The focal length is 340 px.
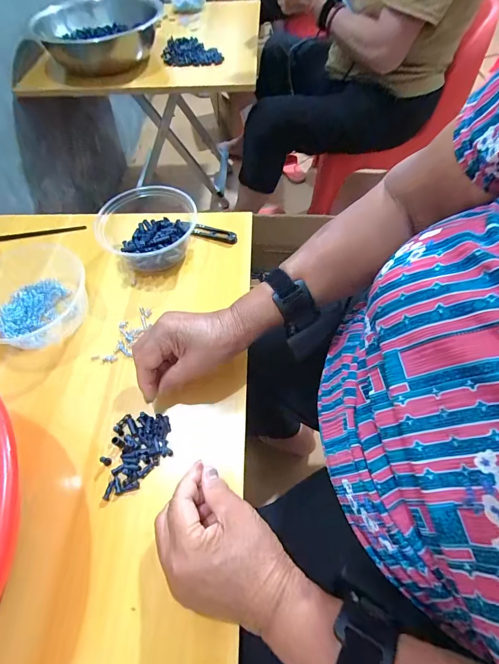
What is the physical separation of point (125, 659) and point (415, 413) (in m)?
0.313

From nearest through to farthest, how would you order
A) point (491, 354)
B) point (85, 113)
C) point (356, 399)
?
point (491, 354) → point (356, 399) → point (85, 113)

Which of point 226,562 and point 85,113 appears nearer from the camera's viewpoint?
point 226,562

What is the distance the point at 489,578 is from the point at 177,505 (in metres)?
0.210

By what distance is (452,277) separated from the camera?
0.664ft

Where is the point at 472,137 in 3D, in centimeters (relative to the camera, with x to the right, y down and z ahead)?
(14.6, -12.8, 22.0)

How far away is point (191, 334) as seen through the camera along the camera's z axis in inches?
12.92

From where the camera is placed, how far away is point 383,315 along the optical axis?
24.1 cm

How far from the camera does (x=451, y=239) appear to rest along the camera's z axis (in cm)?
21.5

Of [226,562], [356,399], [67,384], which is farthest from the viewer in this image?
[67,384]

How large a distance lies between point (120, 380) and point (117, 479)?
0.357ft

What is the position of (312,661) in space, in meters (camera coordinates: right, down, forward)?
(0.040, 0.210, 0.221)

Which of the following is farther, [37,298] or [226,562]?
[37,298]

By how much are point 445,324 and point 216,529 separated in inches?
8.83

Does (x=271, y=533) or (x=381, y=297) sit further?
(x=271, y=533)

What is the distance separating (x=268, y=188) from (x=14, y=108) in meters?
0.672

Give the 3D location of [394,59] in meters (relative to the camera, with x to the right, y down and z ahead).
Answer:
(0.334, -0.634, 0.773)

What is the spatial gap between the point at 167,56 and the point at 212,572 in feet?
3.414

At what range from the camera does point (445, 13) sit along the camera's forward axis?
0.669 meters

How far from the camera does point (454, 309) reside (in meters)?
0.193

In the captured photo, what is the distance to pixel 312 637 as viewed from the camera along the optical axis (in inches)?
8.87

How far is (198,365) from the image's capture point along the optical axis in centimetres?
34.2

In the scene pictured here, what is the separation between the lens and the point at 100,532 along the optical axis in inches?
13.15
